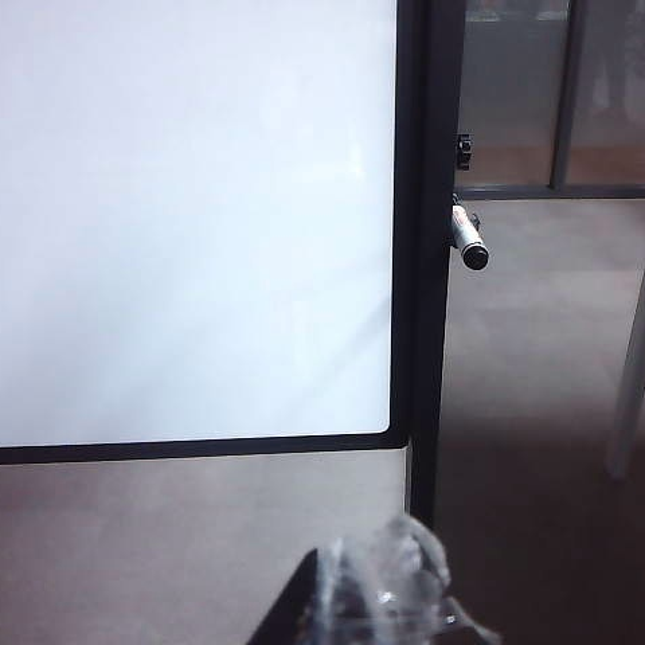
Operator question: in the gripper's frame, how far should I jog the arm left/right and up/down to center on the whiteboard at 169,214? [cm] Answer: Left: 13.5 centimeters, then down: 6.5 centimeters
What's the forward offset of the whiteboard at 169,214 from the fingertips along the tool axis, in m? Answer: 0.304 meters
